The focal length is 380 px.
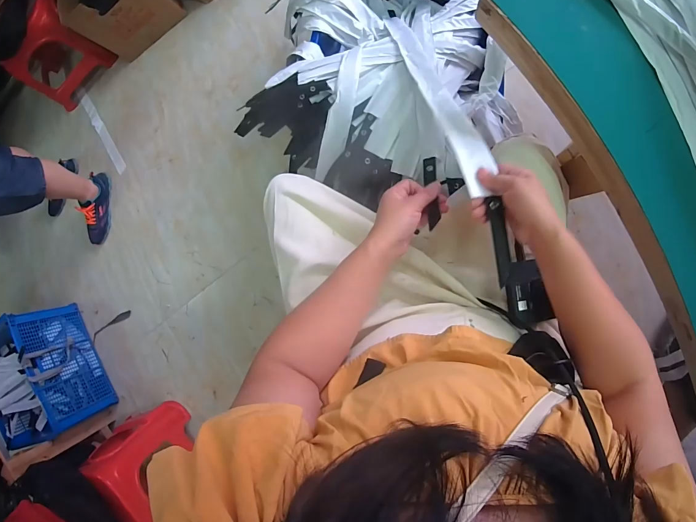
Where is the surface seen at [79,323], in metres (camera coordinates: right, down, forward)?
(-1.135, 0.288, 1.276)

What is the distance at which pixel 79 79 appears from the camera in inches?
43.74

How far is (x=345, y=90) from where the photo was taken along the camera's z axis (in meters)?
0.617

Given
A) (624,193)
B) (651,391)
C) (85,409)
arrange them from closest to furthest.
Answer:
(651,391), (624,193), (85,409)

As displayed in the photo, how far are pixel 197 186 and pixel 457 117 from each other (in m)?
0.954

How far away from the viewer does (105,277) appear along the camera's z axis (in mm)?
1279

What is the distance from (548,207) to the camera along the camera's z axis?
1.120 ft

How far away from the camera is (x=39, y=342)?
3.388 ft

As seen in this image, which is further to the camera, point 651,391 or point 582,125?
point 582,125

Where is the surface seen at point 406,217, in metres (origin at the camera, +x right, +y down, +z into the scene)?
(0.069, -0.051, 0.437)

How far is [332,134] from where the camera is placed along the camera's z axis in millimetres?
645

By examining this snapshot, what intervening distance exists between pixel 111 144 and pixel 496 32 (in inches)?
55.22

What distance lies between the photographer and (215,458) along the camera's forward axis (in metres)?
0.186

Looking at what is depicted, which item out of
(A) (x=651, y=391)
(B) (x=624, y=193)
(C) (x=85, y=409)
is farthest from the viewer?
(C) (x=85, y=409)

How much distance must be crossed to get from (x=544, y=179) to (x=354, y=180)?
0.340 m

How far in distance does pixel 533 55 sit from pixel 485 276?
11.69 inches

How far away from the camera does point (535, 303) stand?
0.409m

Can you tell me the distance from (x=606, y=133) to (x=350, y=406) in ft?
1.257

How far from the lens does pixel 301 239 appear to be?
54.9cm

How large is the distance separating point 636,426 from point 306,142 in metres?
0.682

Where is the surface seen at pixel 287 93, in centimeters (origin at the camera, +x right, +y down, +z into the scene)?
(-12.2, -32.4, 67.9)

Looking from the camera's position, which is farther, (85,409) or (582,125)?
(85,409)
